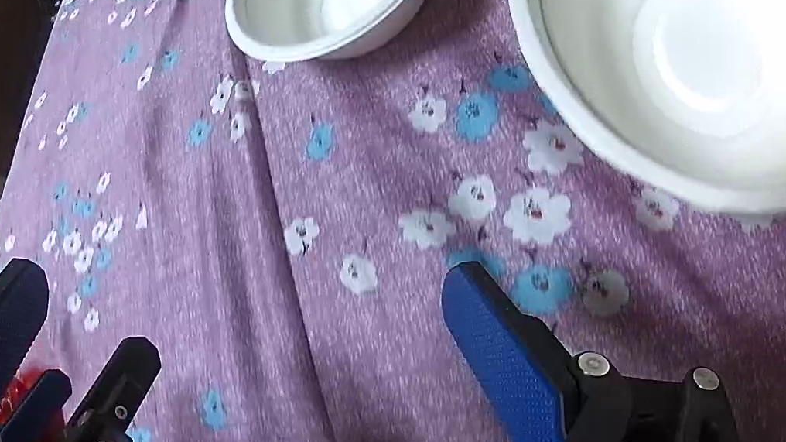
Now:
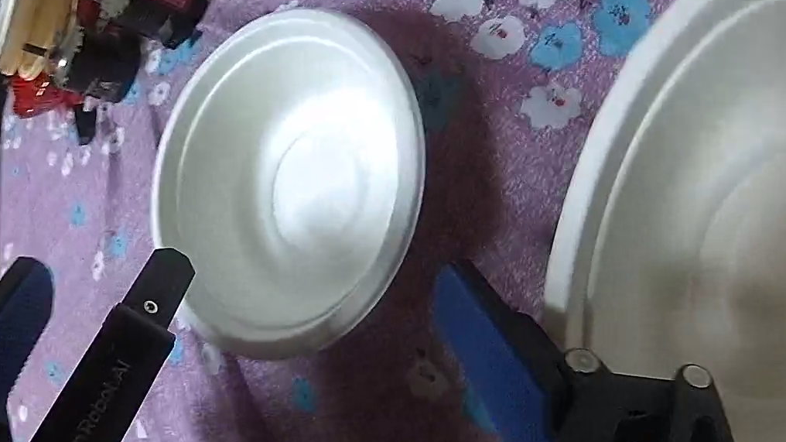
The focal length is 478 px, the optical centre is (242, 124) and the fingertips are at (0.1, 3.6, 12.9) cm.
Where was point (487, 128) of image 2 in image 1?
out of view
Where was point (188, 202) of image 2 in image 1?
out of view
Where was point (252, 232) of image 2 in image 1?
[302, 20]
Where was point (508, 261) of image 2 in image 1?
[496, 28]
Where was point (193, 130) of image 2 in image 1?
out of view
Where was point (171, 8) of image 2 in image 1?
out of view
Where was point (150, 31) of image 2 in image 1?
out of view
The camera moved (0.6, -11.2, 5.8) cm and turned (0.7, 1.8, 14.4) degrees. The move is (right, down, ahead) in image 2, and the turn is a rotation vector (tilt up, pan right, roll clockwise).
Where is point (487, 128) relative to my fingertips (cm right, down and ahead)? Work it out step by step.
In image 1: out of view, so can't triangulate
Depth: about 14.9 cm
Right of the camera: about 8.4 cm
Down from the camera: about 0.1 cm
From the fingertips = (right, down, depth) - fingertips = (8.4, 0.1, 14.9) - (0.1, 3.6, 12.9) = (8.3, -3.5, 2.0) cm
Between the fingers? no
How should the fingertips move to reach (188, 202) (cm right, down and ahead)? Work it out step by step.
In image 1: out of view, so can't triangulate
Depth: about 21.4 cm
Right of the camera = (x - centre x) * depth / focal length = (188 - 242) * 21.4 / 478 = -2.4 cm
Down from the camera = (y - centre y) * depth / focal length = (202 - 124) * 21.4 / 478 = 3.5 cm
From the fingertips = (right, down, depth) - fingertips = (-2.4, 3.5, 21.4) - (0.1, 3.6, 12.9) = (-2.5, -0.1, 8.5) cm
Between the fingers? no
